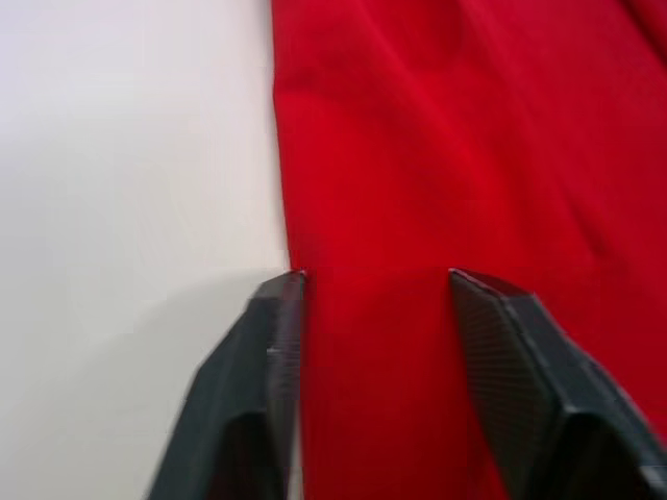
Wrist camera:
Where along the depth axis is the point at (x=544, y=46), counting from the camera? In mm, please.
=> 130 mm
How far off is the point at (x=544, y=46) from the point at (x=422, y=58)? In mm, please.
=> 41 mm
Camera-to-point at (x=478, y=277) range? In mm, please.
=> 89 mm
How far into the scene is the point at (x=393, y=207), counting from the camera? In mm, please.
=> 107 mm
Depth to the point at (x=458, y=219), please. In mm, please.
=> 106 mm
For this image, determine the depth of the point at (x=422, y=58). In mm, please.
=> 126 mm
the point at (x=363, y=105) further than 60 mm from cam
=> yes
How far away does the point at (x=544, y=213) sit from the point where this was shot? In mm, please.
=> 108 mm
